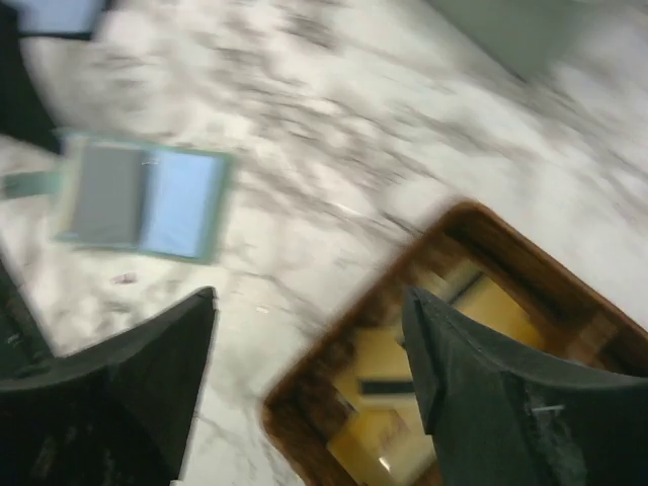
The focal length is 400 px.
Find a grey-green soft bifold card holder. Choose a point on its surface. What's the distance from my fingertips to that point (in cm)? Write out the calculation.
Where the fingertips would meet: at (311, 298), depth ≈ 14.9 cm
Grey-green soft bifold card holder: at (134, 196), depth ≈ 37.3 cm
Ahead = object depth - fingertip depth = 37.3 - 14.9 = 22.4 cm
Right of the fingertips ≈ -17.7 cm
Down from the fingertips ≈ -6.6 cm
Distance = √(ahead² + right² + down²) = √(22.4² + (-17.7)² + (-6.6)²) = 29.3 cm
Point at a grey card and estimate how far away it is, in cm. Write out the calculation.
Position in the image: (106, 220)
Edge pixels: (103, 245), (114, 147)
Size in the image = √((114 - 103)² + (245 - 147)²) = 99 px
Real size ≈ 9.3 cm
Depth = focal length · real size / size in the image = 400 · 9.3 / 99 = 37.6 cm
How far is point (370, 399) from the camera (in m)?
0.289
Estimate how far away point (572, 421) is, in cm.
5.1
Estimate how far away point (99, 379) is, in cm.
7.4
